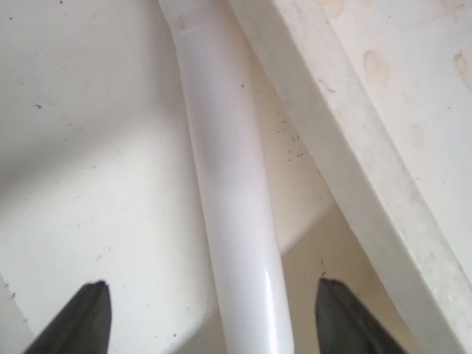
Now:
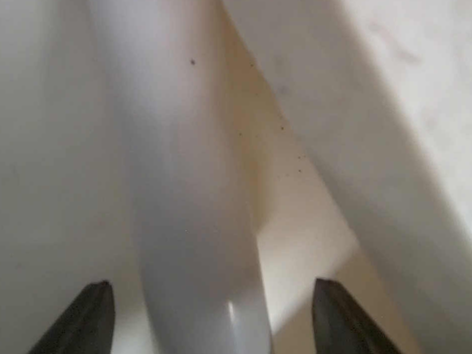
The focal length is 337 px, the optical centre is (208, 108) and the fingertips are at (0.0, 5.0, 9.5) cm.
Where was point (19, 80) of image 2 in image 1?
[127, 94]
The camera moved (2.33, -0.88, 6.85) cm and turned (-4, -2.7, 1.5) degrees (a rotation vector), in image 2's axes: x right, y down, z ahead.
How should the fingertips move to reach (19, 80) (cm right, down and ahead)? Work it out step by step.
In image 1: (127, 94)
Lens distortion: small
Without the rotation = (127, 94) rotated by (4, 2.7, -1.5) degrees = (143, 73)
Disparity in x = 143 - 19 = 124 px
Pixels from centre = 143 - 208 = -65 px
Depth = (focal length * move right - pixels from centre * move ahead) / disparity = (337 * 2.33 - (-65) * 6.85) / 124 = (785.21 - (-445.25)) / 124 = 1230.46 / 124 = 9.9 cm
Right of the camera = (x - centre x) * depth / focal length = (19 - 208) * 9.9 / 337 = -5.6 cm
Down from the camera = (y - centre y) * depth / focal length = (80 - 108) * 9.9 / 337 = -0.8 cm
Offset = (right, down, depth) - fingertips = (-5.6, -0.8, 9.9) - (0.0, 5.0, 9.5) = (-5.6, -5.8, 0.4) cm
Between the fingers? no
